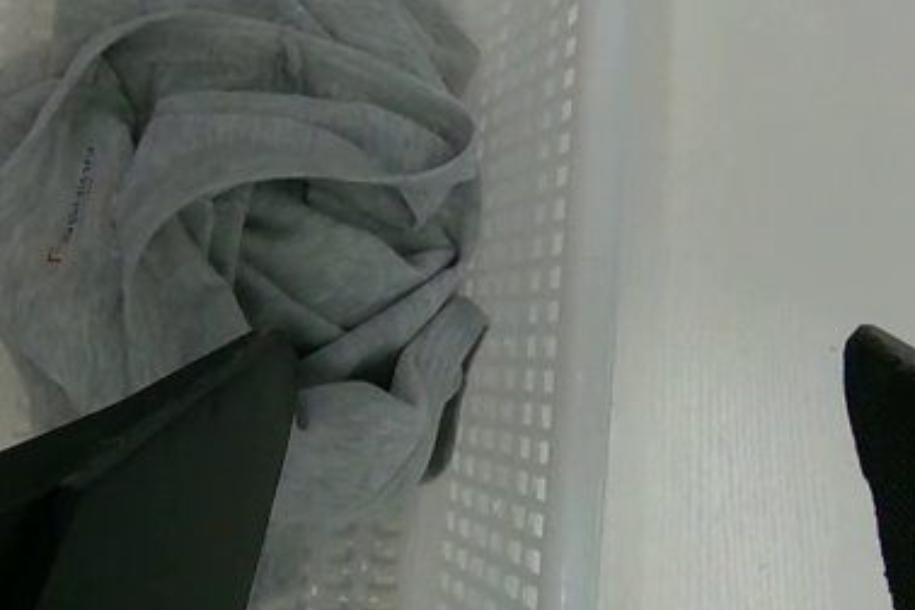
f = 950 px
Which direction of camera yaw, left or right, would bring the grey garment @ 233,148 closer to the middle of the image?
[1] left [2] right
[1]

If the camera panned left, would the grey garment @ 233,148's distance from the centre of the view grow?
[1] no [2] yes
[1]

